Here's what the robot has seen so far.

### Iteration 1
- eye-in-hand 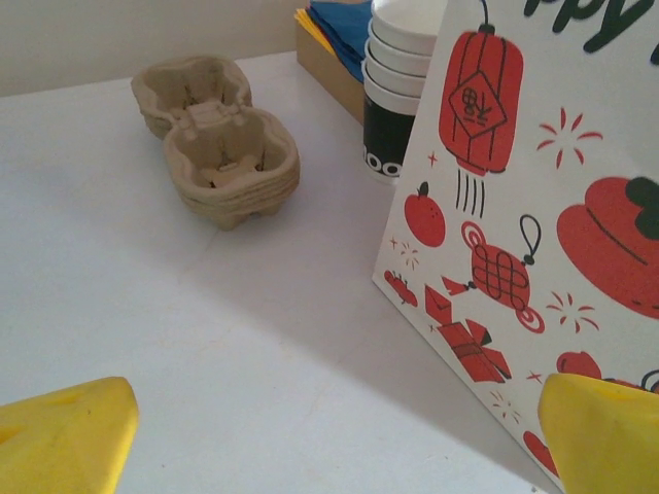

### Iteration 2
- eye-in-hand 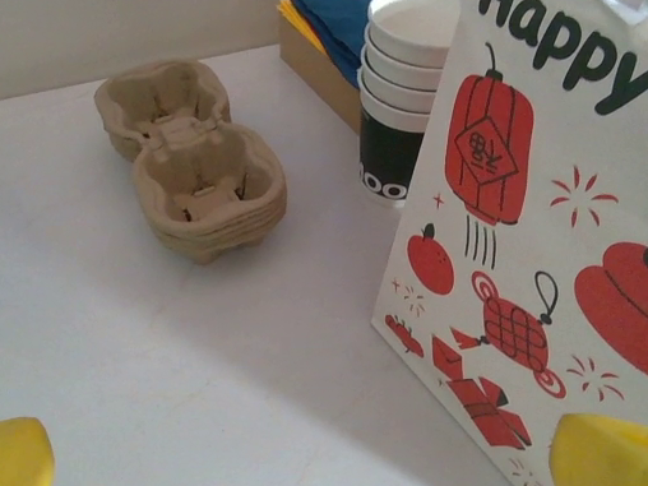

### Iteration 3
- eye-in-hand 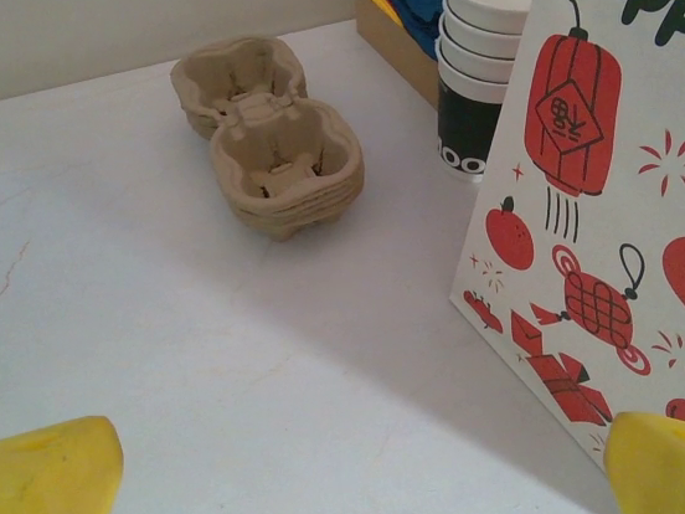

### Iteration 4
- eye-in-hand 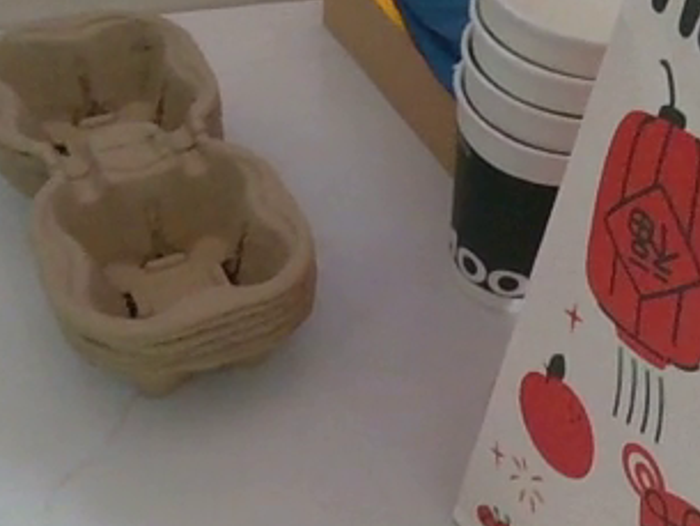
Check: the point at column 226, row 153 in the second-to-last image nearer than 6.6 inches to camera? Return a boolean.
false
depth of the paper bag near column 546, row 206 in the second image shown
7.4 inches.
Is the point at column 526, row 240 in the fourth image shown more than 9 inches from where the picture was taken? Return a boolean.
true
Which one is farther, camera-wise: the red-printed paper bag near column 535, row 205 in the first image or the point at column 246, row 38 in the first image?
Looks like the point at column 246, row 38 in the first image.
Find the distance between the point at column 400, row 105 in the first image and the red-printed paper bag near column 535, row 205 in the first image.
The distance is about 7.8 inches.
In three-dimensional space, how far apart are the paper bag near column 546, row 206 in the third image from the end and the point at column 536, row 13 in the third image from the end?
Just about 2.6 inches.
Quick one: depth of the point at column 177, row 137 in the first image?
The depth is 13.8 inches.
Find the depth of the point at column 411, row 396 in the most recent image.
16.1 inches or so.
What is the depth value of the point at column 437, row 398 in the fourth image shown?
It's about 16.1 inches away.
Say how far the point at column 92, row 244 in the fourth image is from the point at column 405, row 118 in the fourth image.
About 8.6 inches.
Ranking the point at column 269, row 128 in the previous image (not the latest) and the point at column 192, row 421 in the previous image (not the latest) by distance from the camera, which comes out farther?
Probably the point at column 269, row 128 in the previous image (not the latest).
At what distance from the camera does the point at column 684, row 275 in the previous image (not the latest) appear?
Somewhere near 6.5 inches.
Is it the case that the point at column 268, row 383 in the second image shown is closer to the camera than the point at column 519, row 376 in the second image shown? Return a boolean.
false
